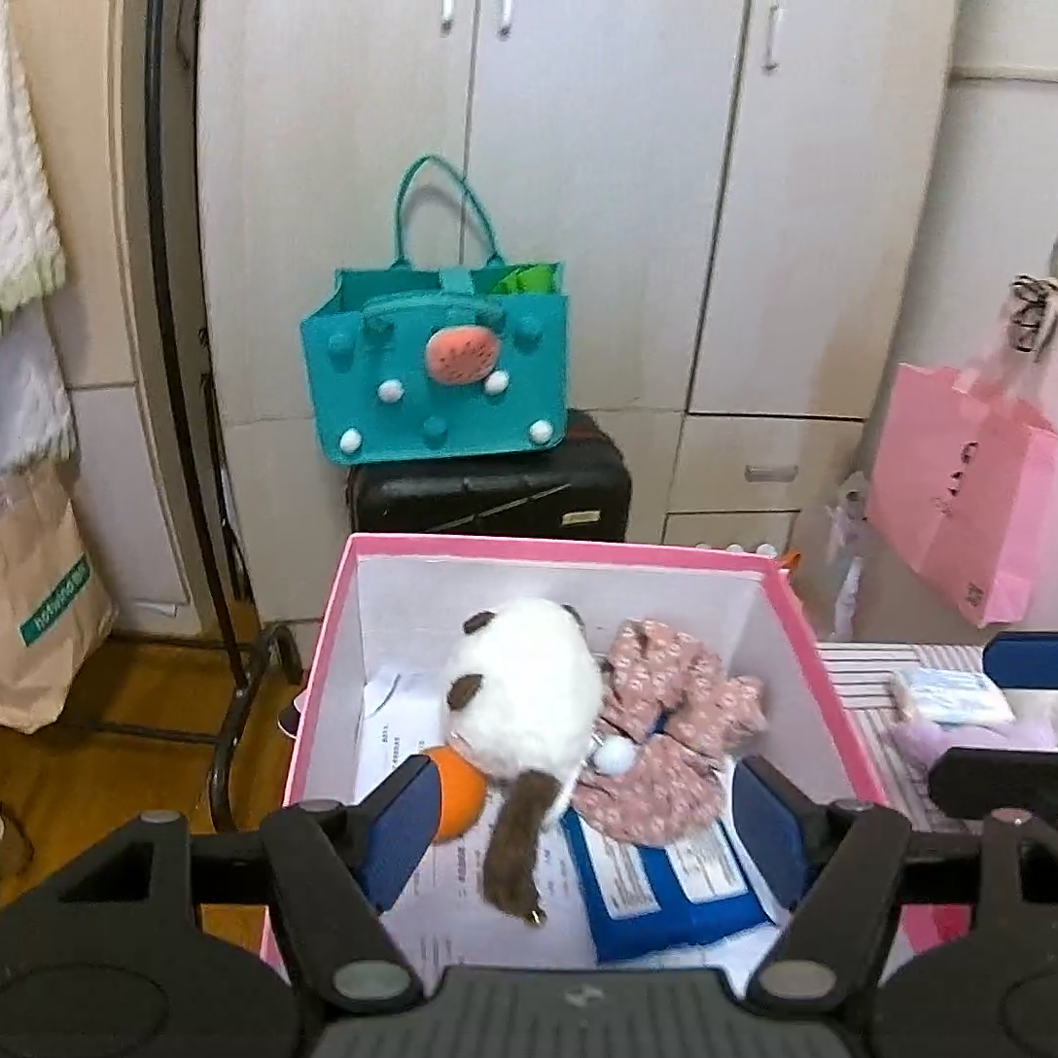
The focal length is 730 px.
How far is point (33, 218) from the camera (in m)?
0.66
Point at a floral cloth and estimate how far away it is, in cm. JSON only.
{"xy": [674, 723], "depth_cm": 34.8}
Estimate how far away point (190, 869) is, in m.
0.08
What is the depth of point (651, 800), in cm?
32.0
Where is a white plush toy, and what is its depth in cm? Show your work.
Pixel: (527, 686)
Edges: (443, 734), (578, 772)
Size in pixels = sqrt((578 - 443)^2 + (772 - 734)^2) = 140 px
Real size ≈ 6.1 cm
Distance from the camera = focal length * real size / size in pixels = 730 * 6.1 / 140 = 31.8 cm
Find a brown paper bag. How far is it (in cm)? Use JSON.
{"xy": [1, 602], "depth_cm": 79.6}
